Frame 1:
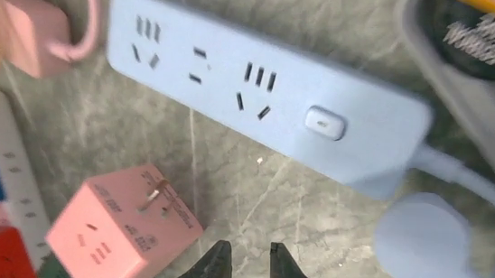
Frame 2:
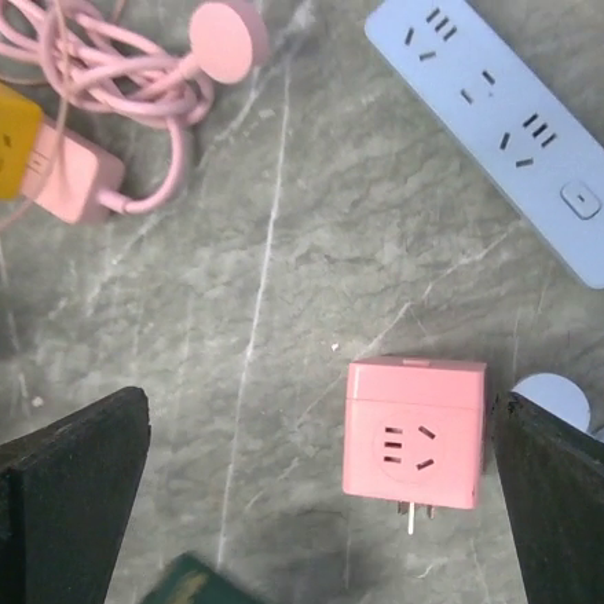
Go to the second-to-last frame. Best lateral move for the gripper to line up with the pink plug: left.
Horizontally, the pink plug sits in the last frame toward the right.
